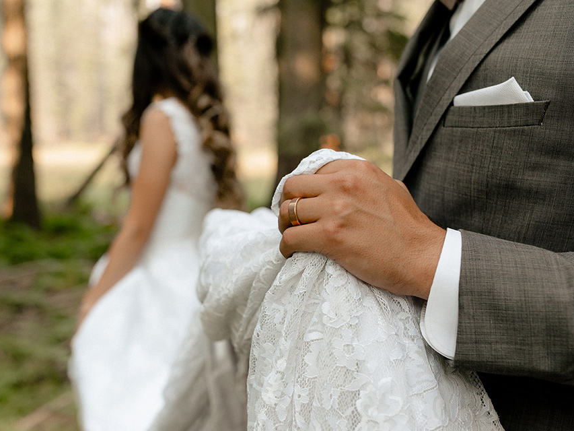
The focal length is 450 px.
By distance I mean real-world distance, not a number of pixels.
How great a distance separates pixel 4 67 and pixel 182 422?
845 cm

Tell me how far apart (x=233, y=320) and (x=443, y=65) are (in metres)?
0.78

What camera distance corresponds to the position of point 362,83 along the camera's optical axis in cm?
628

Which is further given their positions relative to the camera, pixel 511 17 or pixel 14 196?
pixel 14 196

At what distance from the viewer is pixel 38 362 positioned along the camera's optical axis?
4.31 m

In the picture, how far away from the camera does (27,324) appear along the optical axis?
5130 millimetres

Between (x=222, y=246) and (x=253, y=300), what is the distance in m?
0.23

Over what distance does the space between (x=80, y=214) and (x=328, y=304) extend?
1025 centimetres

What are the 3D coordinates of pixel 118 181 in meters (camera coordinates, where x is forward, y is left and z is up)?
(3.65, 1.37, 0.28)

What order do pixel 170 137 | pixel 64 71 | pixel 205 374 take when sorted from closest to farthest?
pixel 205 374
pixel 170 137
pixel 64 71

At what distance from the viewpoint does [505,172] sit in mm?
881

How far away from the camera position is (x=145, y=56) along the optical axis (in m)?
2.89

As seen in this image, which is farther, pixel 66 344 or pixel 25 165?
pixel 25 165

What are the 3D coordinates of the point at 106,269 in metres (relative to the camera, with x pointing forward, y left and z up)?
(2.60, 1.04, -0.31)

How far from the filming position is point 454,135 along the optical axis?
96 cm

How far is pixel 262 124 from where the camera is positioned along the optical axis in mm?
18388

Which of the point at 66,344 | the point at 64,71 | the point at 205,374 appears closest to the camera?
the point at 205,374

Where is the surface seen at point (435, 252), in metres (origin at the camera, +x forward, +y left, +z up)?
(0.82, -0.27, -0.07)

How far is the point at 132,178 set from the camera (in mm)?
2947

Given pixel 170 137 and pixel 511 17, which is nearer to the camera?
pixel 511 17

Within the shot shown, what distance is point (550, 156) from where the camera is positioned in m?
0.84

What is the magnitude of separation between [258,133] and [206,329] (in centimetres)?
1766

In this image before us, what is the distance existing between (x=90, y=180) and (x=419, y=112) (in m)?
9.36
